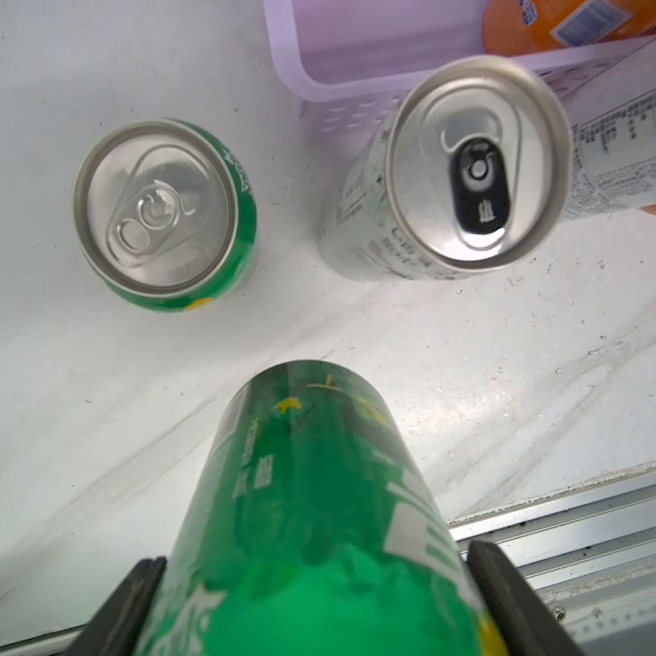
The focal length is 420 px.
I want to know how far the green can located at (164,200) is from the barcode located at (599,17). No need to be exact. Reply in plain English.

The distance separating the green can located at (164,200) and the barcode located at (599,17) is roughly 8 inches.

I need the width of the green can located at (164,200). No need to be exact. Reply in plain English.

Measured across, the green can located at (164,200) comes to 2 inches.

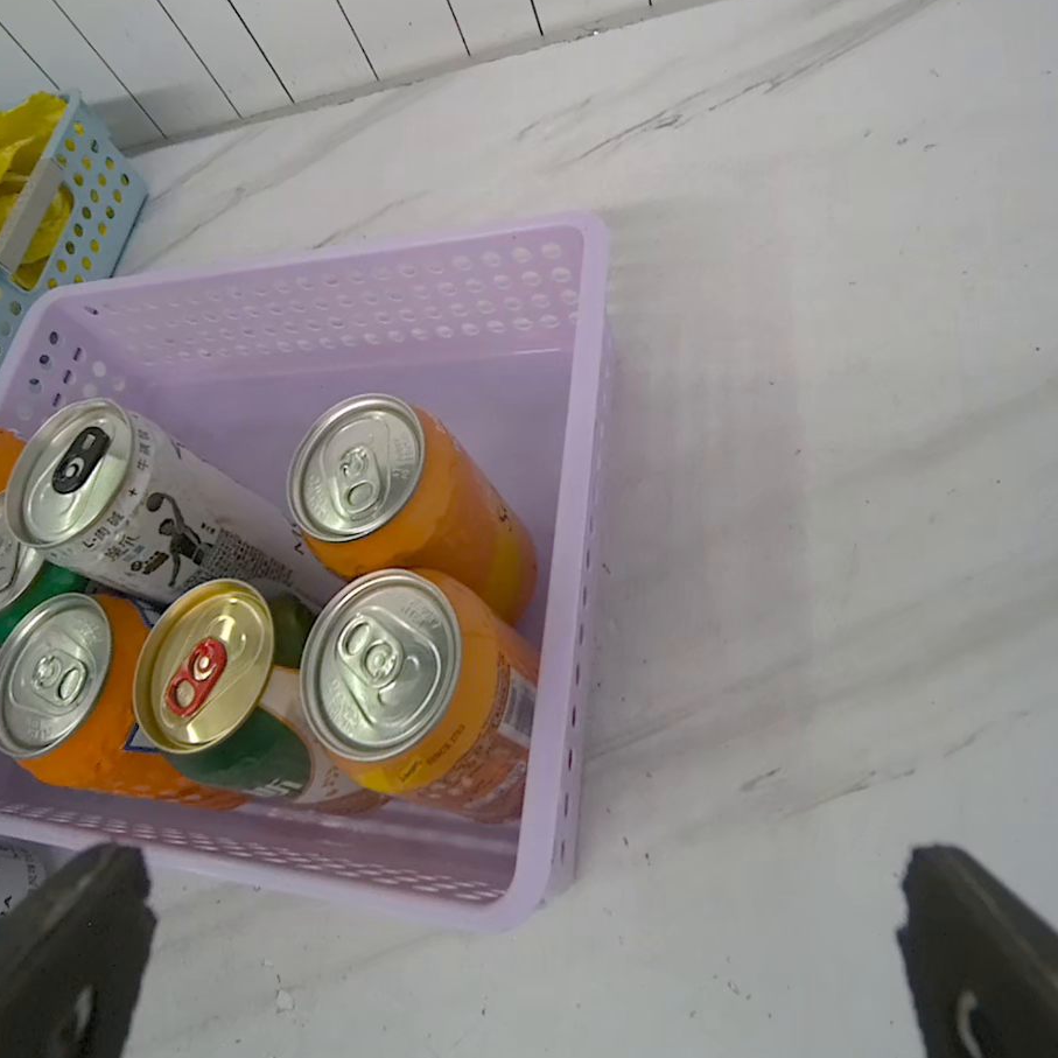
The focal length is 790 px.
I want to know how far the orange can located at (418,671) is from the basket located at (464,321). No need to be exact. Reply in plain English.

The distance separating the orange can located at (418,671) and the basket located at (464,321) is roughly 8 inches.

I need the width of the orange can located at (418,671). No need to be exact. Reply in plain English.

Measured across, the orange can located at (418,671) comes to 3 inches.

